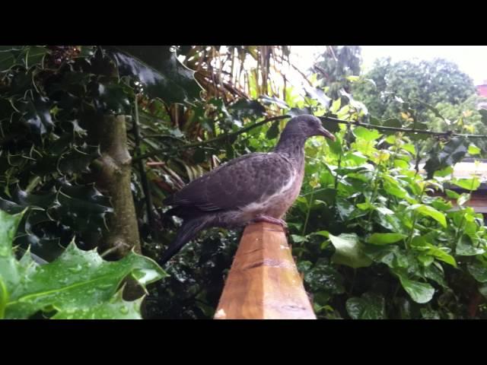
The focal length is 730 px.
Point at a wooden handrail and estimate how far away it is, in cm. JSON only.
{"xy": [264, 279], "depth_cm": 84.0}
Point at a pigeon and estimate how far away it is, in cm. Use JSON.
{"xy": [245, 188], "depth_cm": 133.1}
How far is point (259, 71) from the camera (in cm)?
156.6
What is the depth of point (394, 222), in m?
1.203
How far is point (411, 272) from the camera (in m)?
1.162
